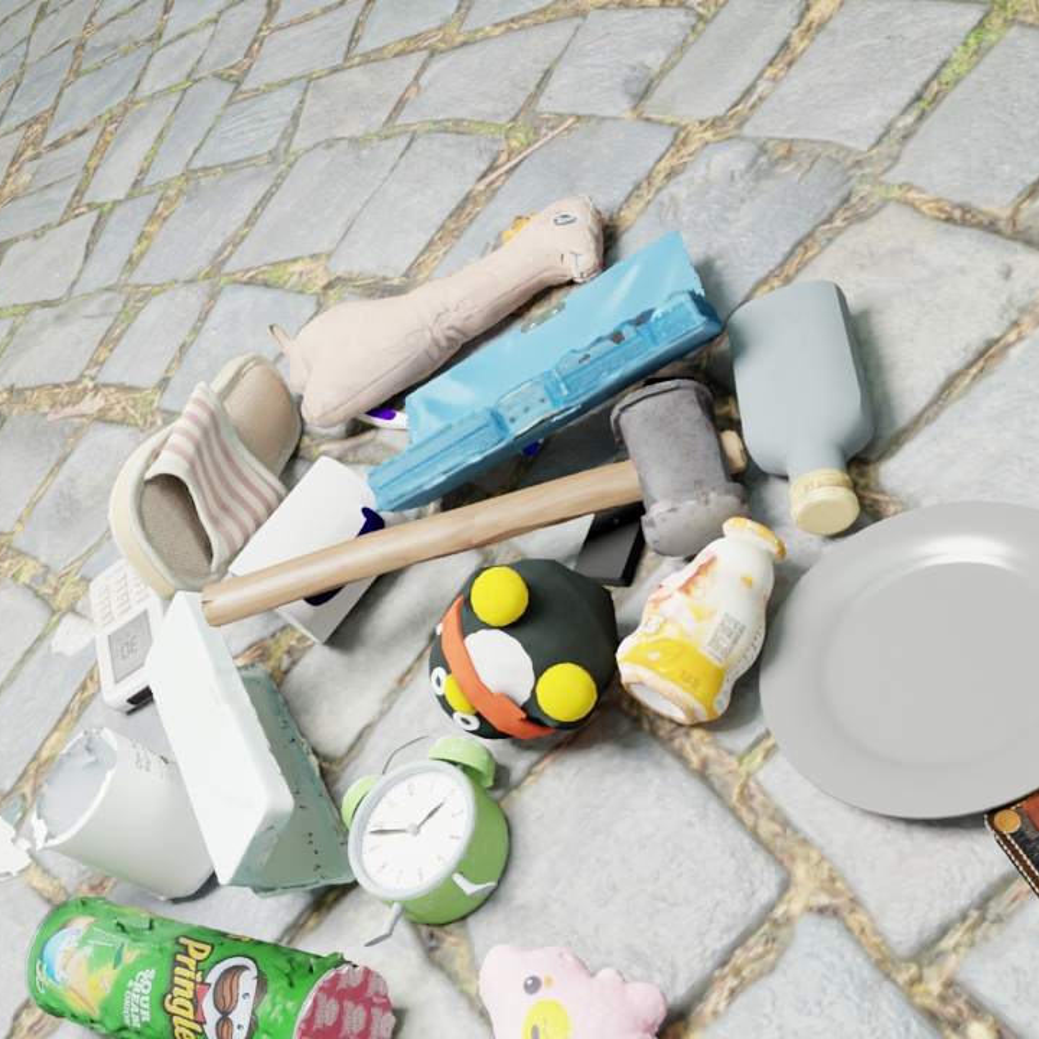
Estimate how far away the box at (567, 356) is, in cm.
84.7
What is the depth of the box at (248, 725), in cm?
79.5
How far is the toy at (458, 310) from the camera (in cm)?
99.1
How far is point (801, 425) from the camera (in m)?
0.730
